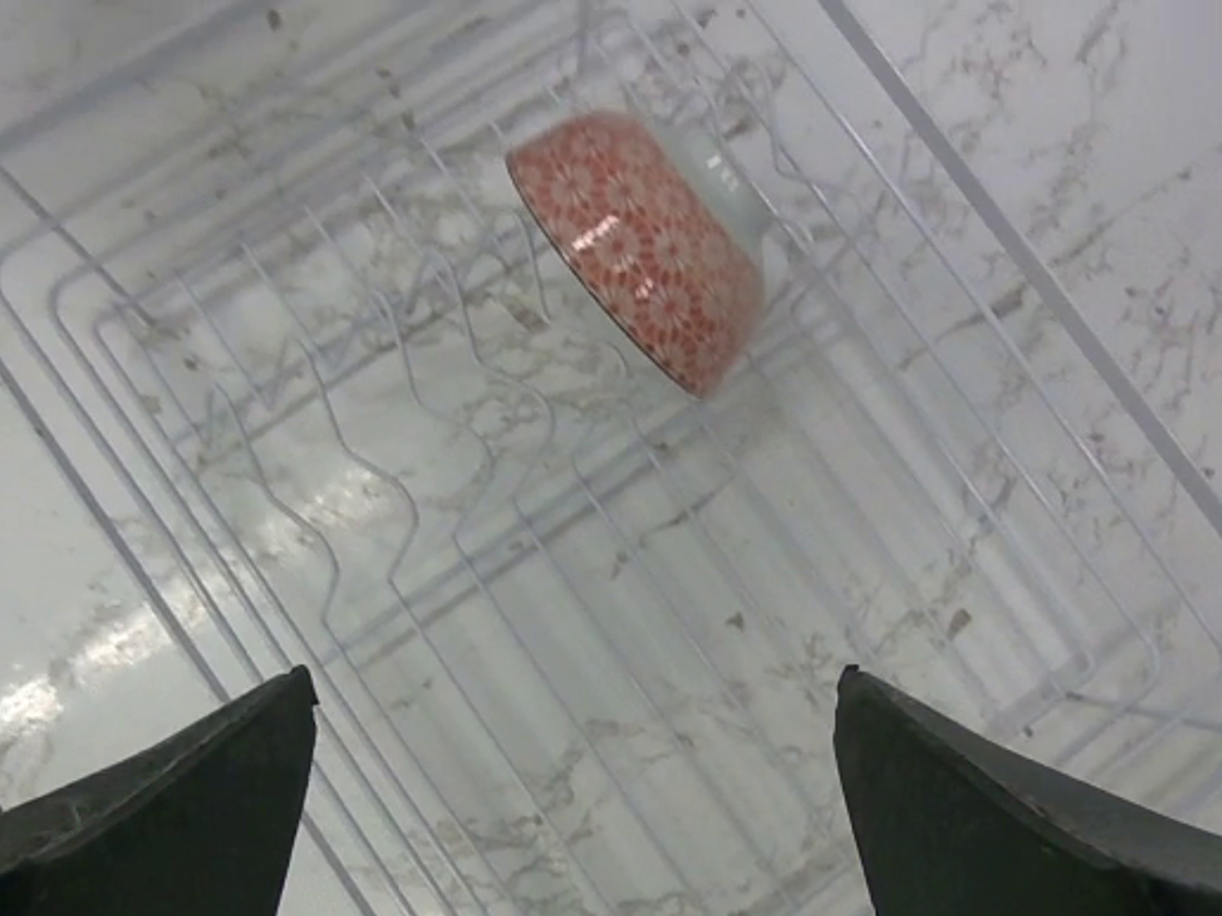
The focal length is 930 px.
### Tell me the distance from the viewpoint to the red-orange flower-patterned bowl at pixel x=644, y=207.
29.4 centimetres

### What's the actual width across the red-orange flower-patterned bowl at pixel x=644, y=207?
9.4 centimetres

